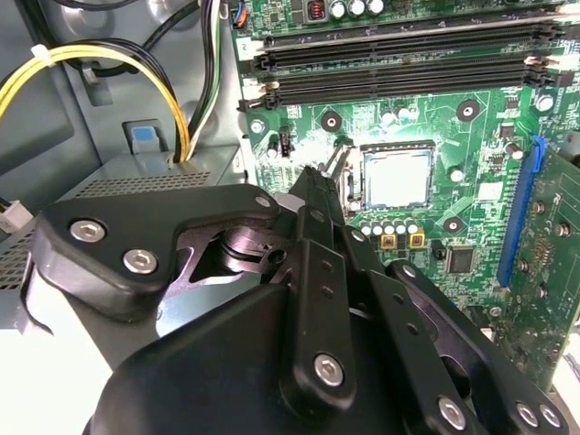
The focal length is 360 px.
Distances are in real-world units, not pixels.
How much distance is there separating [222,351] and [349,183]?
0.173 m

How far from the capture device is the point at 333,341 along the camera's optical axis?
7.2 centimetres

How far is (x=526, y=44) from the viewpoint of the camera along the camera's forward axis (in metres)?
0.177

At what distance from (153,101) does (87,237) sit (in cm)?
17.4

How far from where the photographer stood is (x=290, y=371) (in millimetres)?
63

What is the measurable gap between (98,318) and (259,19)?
0.168 m

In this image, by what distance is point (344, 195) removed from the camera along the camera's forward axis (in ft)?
0.752

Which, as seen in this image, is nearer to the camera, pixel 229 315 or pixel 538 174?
pixel 229 315

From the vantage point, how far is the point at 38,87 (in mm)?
198

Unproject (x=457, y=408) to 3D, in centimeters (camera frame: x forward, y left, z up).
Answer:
(6.9, -3.2, -3.7)

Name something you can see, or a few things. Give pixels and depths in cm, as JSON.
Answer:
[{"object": "cpu", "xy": [399, 179], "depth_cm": 21.9}, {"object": "motherboard", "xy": [474, 145], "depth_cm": 20.8}]

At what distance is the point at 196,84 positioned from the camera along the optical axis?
0.702 ft

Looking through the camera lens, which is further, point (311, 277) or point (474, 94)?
point (474, 94)

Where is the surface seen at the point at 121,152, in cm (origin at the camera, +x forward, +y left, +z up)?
(24.2, 11.3, 4.4)

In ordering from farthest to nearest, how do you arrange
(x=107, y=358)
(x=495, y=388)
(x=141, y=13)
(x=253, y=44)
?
(x=141, y=13)
(x=253, y=44)
(x=495, y=388)
(x=107, y=358)

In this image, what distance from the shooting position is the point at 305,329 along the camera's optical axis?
71mm

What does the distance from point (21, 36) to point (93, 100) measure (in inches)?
1.82

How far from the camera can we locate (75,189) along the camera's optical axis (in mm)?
204
